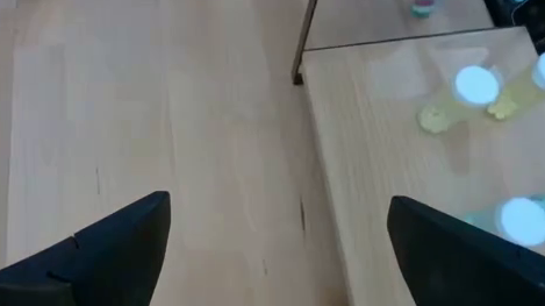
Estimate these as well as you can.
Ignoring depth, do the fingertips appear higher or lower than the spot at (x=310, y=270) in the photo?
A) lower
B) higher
B) higher

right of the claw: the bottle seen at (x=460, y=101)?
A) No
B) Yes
B) Yes

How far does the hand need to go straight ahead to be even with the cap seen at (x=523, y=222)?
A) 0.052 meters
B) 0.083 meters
B) 0.083 meters

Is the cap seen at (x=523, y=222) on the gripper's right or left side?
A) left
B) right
B) right

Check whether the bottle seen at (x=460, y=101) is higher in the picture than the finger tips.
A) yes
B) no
A) yes

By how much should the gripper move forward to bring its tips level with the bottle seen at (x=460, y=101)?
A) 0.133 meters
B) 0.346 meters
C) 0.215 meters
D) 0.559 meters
A) 0.133 meters

